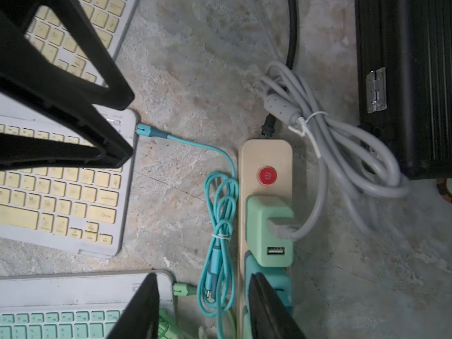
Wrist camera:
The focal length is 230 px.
Is 26 centimeters more than the distance from the fingertips to the power strip located at 264,157?
yes
